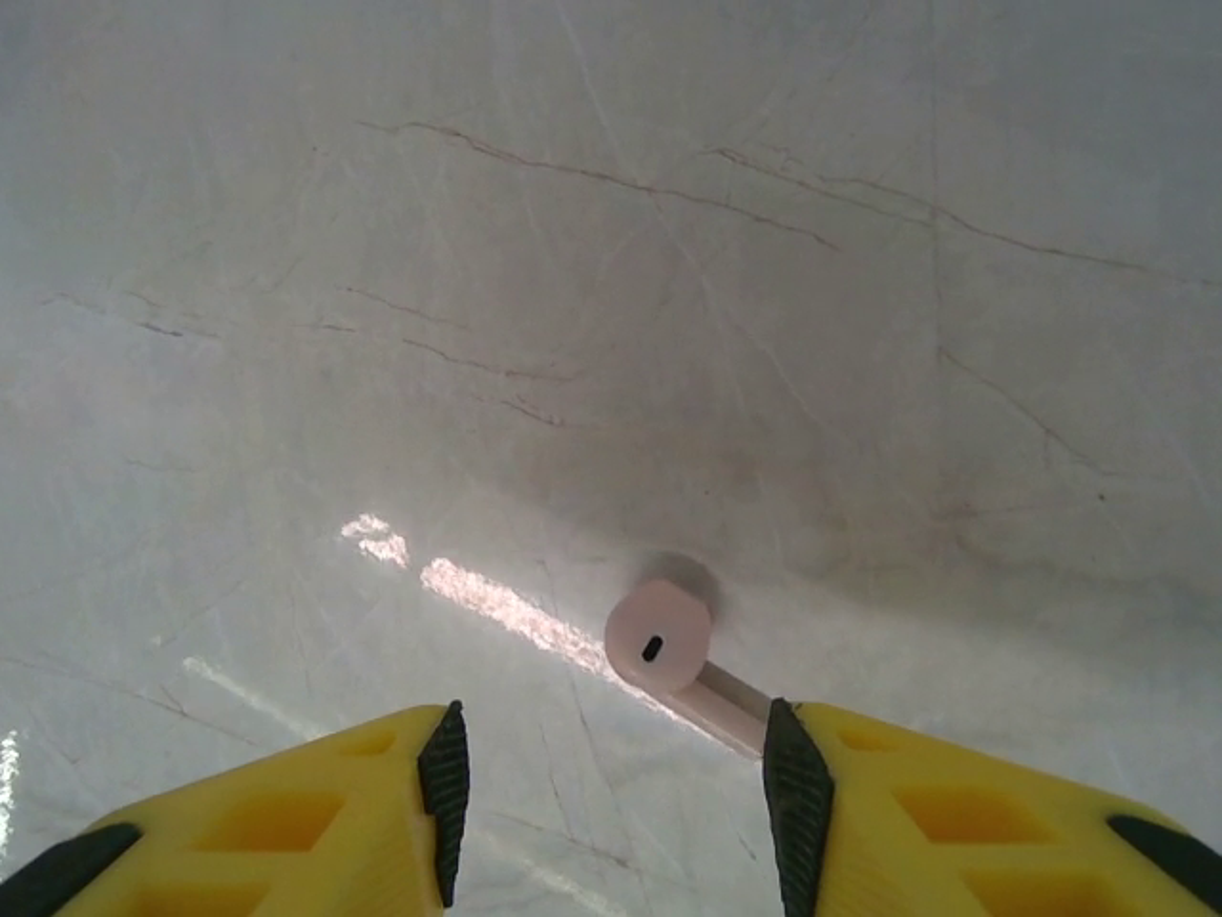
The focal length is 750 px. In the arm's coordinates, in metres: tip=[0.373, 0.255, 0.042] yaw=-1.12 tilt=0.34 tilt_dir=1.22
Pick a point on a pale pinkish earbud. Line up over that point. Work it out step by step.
Pale pinkish earbud: at (663, 650)
Going straight down, the gripper lands at: (643, 674)
Error right in the picture ≈ 0.003 m
Error up in the picture ≈ 0.003 m
Picture right, in the arm's axes = (cos(yaw), sin(yaw)) = (cos(-1.12), sin(-1.12)) = (0.436, -0.900)
Picture up, in the arm's axes = (-sin(yaw), cos(yaw)) = (0.900, 0.436)
Move = error right · picture right + error up · picture up = 0.003 · (0.436, -0.900) + 0.003 · (0.900, 0.436) = (0.004, -0.001) m
New position = tip + move = (0.373, 0.255) + (0.004, -0.001) = (0.377, 0.254) m
Distance to move = √(0.004² + (-0.001)²) = 0.004 m
Lined up already (within 0.02 m)? 0.004 < 0.02, so yes
